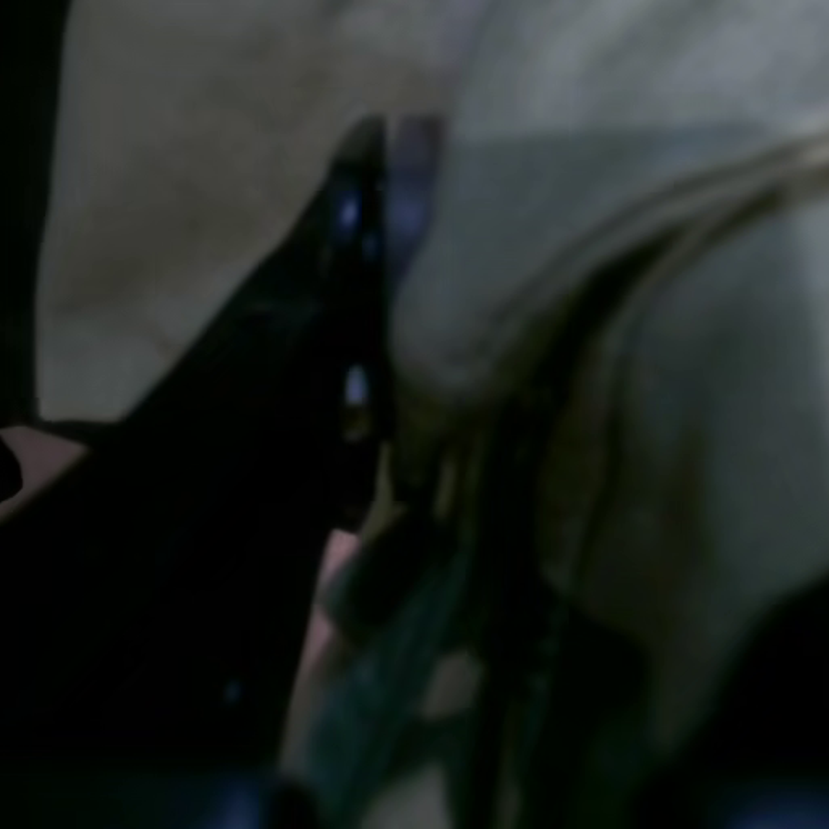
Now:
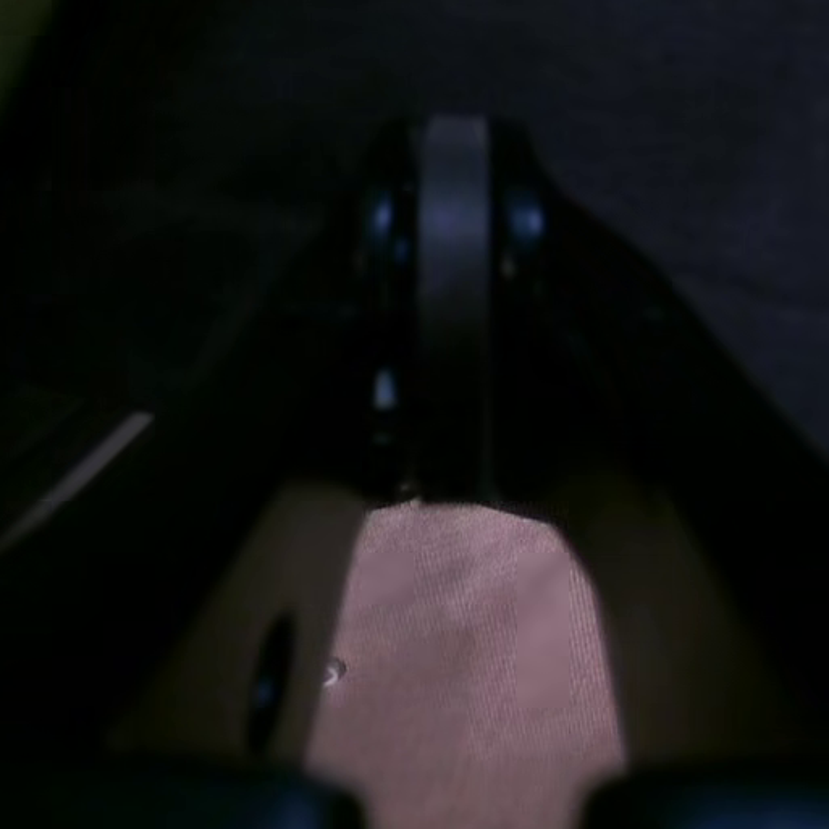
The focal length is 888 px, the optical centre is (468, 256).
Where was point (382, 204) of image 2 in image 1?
on the gripper
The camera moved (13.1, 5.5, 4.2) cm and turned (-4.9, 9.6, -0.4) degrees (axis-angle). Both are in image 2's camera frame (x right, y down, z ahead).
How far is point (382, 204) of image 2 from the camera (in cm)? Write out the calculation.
Match in image 1: it moves with the camera, so can't triangulate
Depth ≈ 9.3 cm
